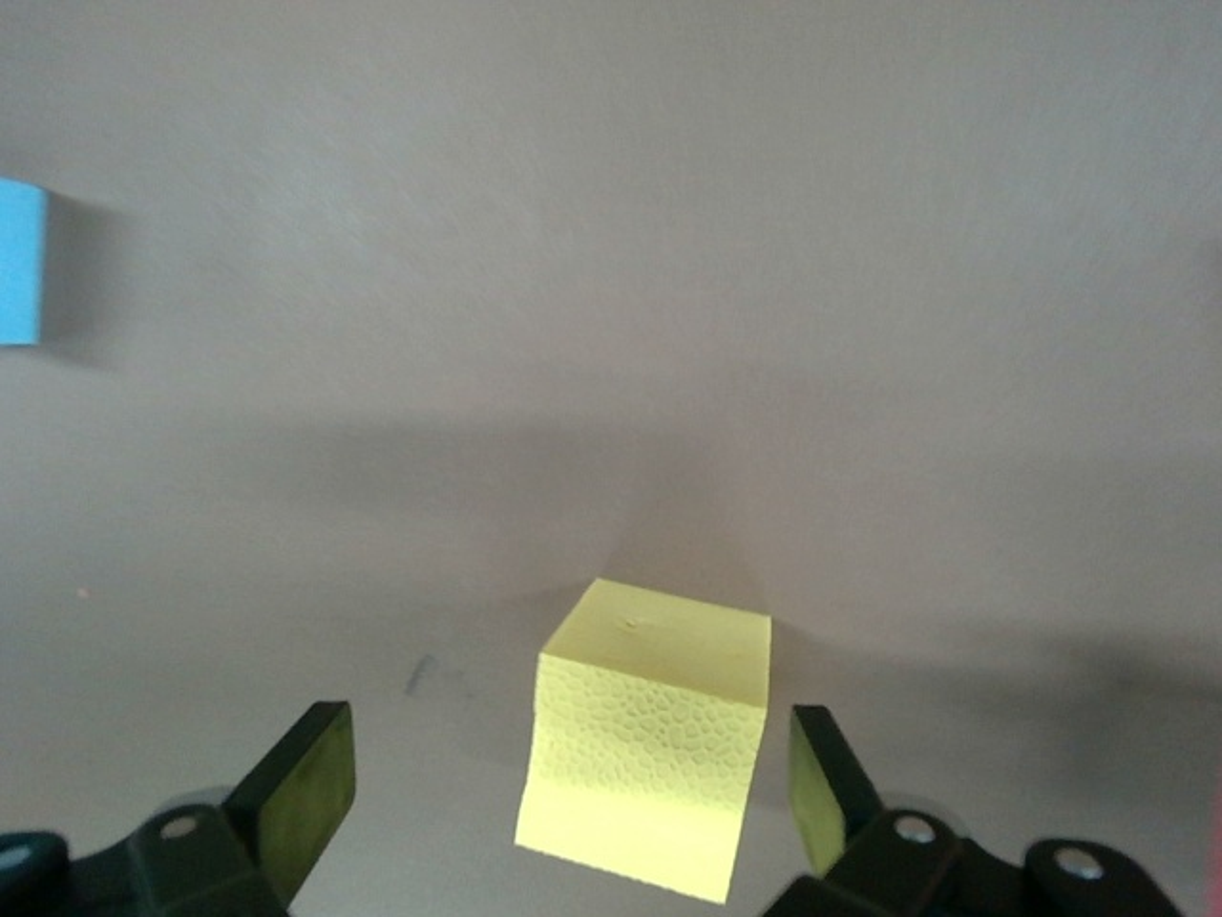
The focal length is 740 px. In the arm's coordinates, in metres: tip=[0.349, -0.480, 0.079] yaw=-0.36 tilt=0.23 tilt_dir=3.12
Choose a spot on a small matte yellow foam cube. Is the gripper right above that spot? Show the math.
Small matte yellow foam cube: pixel (652, 688)
Spot straight below the gripper: (593, 702)
Error right in the picture: about 0.015 m
Error up in the picture: about 0.006 m
Picture right, in the arm's axes = (cos(yaw), sin(yaw)) = (cos(-0.36), sin(-0.36)) = (0.936, -0.352)
Picture up, in the arm's axes = (-sin(yaw), cos(yaw)) = (0.352, 0.936)
Move = error right * picture right + error up * picture up = 0.015 * (0.936, -0.352) + 0.006 * (0.352, 0.936) = (0.016, 0.000) m
New position = tip + move = (0.349, -0.480) + (0.016, 0.000) = (0.365, -0.480) m
Length of the move = sqrt(0.016^2 + 0.000^2) = 0.016 m
Lined up (within 0.02 m)? 0.016 < 0.02, so yes
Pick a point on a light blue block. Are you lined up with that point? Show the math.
Light blue block: pixel (20, 281)
Spot straight below the gripper: (593, 702)
Error right in the picture: about -0.232 m
Error up in the picture: about 0.117 m
Picture right, in the arm's axes = (cos(yaw), sin(yaw)) = (cos(-0.36), sin(-0.36)) = (0.936, -0.352)
Picture up, in the arm's axes = (-sin(yaw), cos(yaw)) = (0.352, 0.936)
Move = error right * picture right + error up * picture up = -0.232 * (0.936, -0.352) + 0.117 * (0.352, 0.936) = (-0.176, 0.191) m
New position = tip + move = (0.349, -0.480) + (-0.176, 0.191) = (0.173, -0.289) m
Length of the move = sqrt((-0.176)^2 + 0.191^2) = 0.260 m
Lined up (within 0.02 m)? 0.260 >= 0.02, so no
